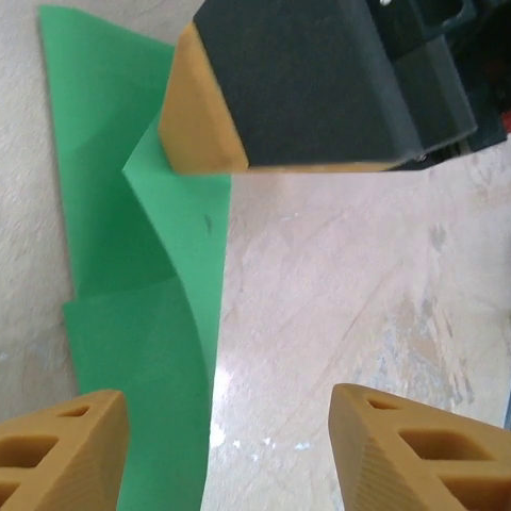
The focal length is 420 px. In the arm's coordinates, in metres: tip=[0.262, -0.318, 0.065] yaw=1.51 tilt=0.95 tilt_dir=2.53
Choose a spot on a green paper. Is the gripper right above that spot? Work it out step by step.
Green paper: pixel (163, 272)
Where the gripper would land: (136, 398)
Error right in the picture ≈ 0.006 m
Error up in the picture ≈ 0.042 m
Picture right, in the arm's axes = (cos(yaw), sin(yaw)) = (cos(1.51), sin(1.51)) = (0.061, 0.998)
Picture up, in the arm's axes = (-sin(yaw), cos(yaw)) = (-0.998, 0.061)
Move = error right · picture right + error up · picture up = 0.006 · (0.061, 0.998) + 0.042 · (-0.998, 0.061) = (-0.042, 0.009) m
New position = tip + move = (0.262, -0.318) + (-0.042, 0.009) = (0.220, -0.309) m
Length of the move = √((-0.042)² + 0.009²) = 0.043 m
Lined up (within 0.02 m)? 0.043 ≥ 0.02, so no
